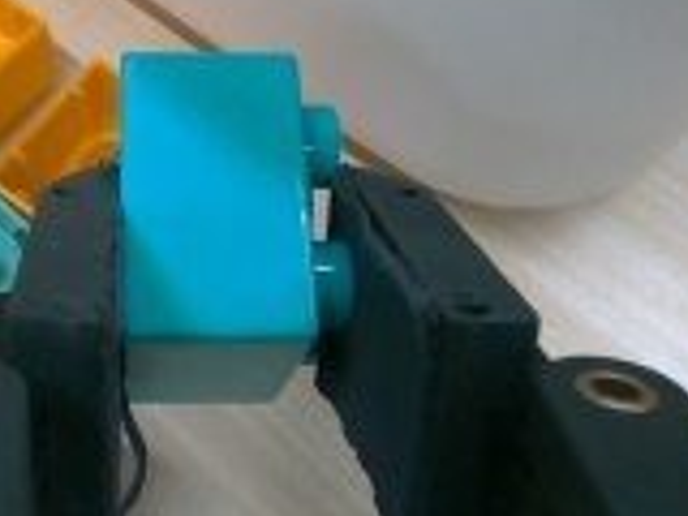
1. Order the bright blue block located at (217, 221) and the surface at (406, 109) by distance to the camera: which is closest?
bright blue block located at (217, 221)
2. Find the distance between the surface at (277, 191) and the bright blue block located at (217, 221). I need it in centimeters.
0.7
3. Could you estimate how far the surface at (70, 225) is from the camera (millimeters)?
86
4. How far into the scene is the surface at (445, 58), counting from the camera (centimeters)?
14.0
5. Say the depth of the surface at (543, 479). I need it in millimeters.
75
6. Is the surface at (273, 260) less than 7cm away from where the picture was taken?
Nope.
